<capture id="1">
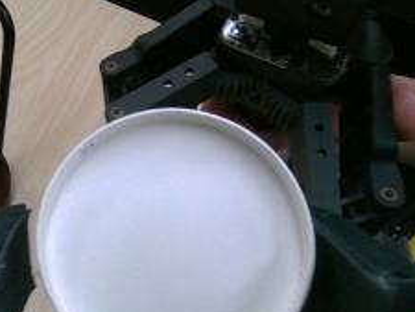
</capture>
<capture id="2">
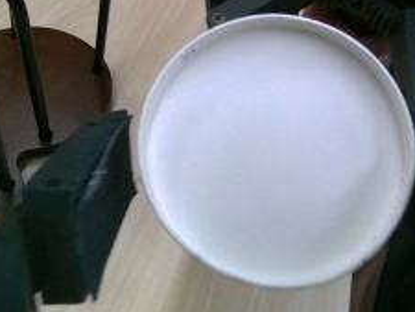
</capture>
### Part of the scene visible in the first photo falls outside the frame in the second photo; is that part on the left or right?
Right.

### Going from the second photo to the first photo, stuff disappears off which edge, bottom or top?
Bottom.

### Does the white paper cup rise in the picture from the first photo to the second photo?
Yes.

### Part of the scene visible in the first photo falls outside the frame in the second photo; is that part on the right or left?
Right.

